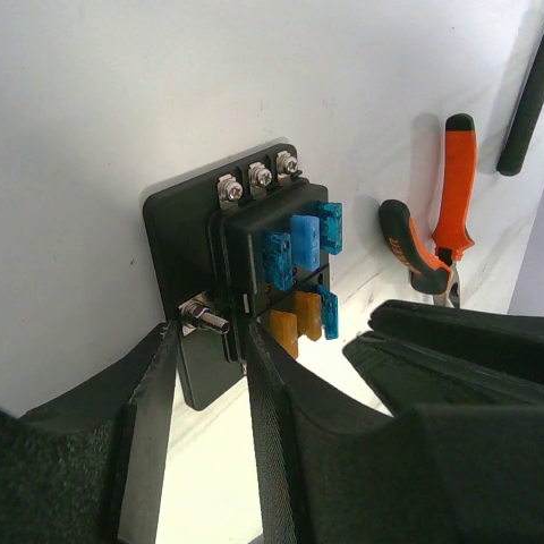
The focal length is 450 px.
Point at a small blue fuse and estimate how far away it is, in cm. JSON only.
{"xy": [305, 226], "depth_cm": 14.7}
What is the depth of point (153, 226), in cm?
13.2
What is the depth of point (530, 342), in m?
0.13
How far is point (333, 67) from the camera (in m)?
0.18
